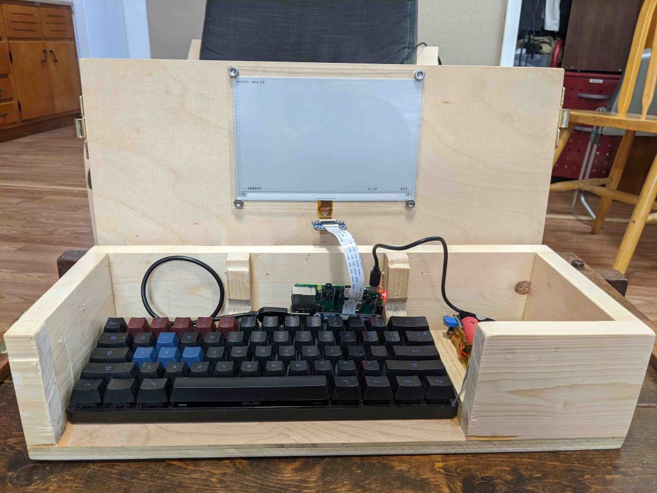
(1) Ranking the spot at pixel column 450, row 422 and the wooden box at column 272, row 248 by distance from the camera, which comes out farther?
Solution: wooden box at column 272, row 248
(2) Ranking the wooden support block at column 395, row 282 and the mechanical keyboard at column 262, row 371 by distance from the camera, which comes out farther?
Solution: wooden support block
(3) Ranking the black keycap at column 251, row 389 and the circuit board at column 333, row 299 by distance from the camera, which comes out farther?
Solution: circuit board
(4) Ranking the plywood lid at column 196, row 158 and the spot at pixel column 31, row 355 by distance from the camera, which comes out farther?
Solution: plywood lid at column 196, row 158
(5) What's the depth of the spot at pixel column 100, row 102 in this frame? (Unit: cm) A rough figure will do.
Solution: 62
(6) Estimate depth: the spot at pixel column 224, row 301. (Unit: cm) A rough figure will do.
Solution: 66
